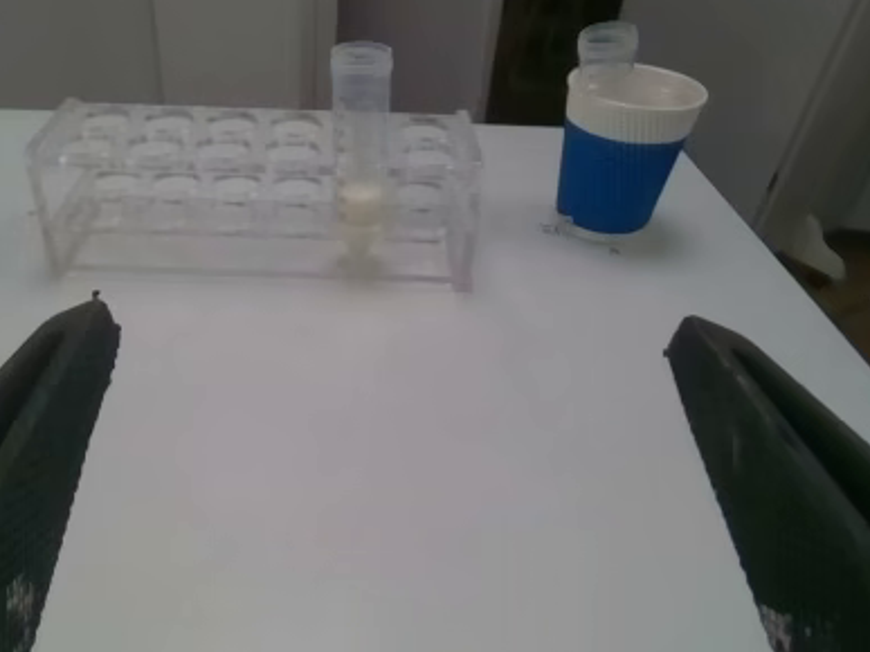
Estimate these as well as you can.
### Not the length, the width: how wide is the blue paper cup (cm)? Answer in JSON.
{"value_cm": 6.1}

